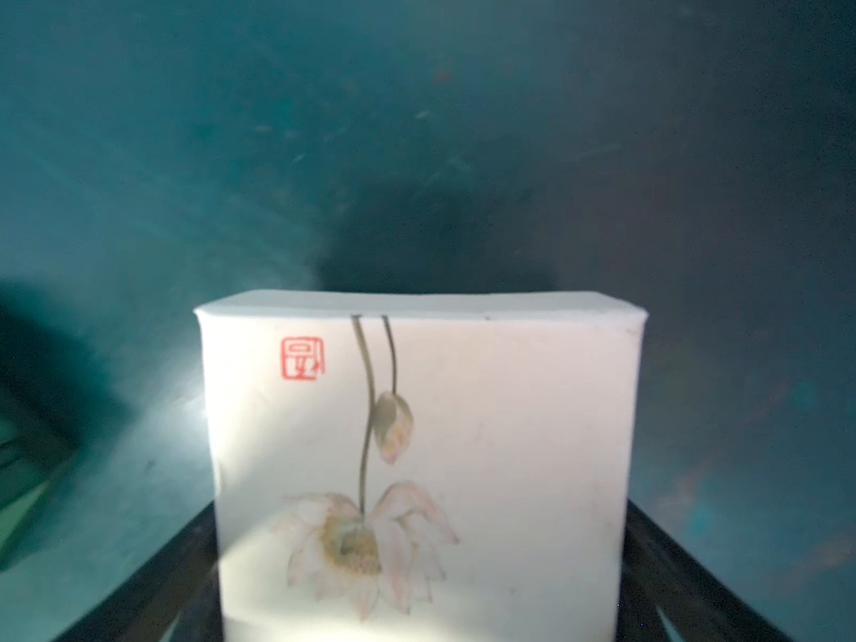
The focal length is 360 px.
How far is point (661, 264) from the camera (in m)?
0.101
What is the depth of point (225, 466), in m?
0.070
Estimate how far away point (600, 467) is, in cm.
6.9
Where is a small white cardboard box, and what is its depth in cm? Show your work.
Location: (422, 429)
Endpoints: (214, 466), (628, 466)
Apparent span = 628 - 214 = 414 px
Actual span ~ 8.1 cm
Distance from the camera = focal length * actual span / apparent span = 360 * 8.1 / 414 = 7.0 cm
